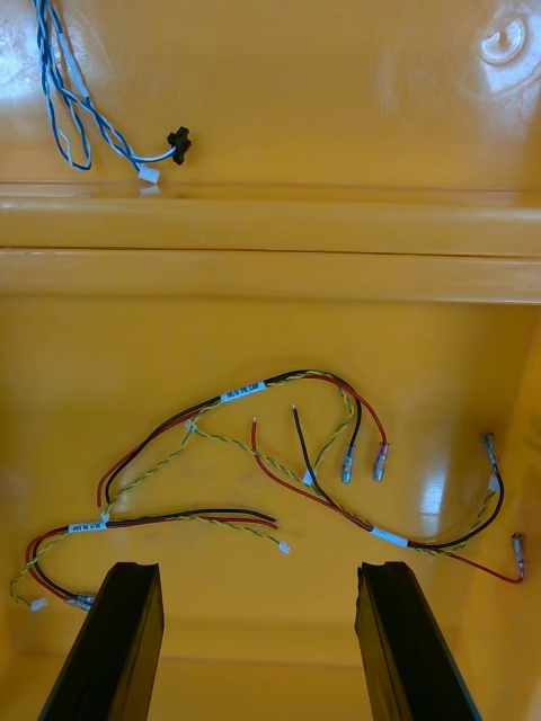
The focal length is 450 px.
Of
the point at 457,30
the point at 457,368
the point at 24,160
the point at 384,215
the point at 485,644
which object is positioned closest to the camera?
the point at 384,215

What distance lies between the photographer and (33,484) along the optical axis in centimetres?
25.4

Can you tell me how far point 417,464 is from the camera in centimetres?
24.1

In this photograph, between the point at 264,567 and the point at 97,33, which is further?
the point at 264,567

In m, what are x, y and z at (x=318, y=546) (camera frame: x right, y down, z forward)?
(0.034, 0.111, 0.264)

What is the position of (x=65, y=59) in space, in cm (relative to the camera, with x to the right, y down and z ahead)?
(-7.8, -12.0, 17.6)

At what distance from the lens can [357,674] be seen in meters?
0.30

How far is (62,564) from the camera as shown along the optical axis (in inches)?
10.84

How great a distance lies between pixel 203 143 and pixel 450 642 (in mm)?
334

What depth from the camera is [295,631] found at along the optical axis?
29.2 centimetres

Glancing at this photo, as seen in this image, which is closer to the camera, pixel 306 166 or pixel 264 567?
pixel 306 166

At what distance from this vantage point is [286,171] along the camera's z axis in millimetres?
190

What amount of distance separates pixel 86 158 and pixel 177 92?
48 mm

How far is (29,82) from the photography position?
180 mm

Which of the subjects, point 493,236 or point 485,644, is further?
point 485,644

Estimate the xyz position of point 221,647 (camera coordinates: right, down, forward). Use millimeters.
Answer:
(-27, 195, 299)

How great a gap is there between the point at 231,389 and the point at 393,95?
0.488 feet

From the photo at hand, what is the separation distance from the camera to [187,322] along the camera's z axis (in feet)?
0.71

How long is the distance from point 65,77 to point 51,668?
13.91 inches

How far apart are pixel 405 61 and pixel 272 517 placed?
23.1 centimetres

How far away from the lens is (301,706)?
0.28m

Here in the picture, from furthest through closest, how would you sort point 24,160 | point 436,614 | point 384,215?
point 436,614 > point 24,160 > point 384,215

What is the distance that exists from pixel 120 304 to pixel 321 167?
11.2 centimetres
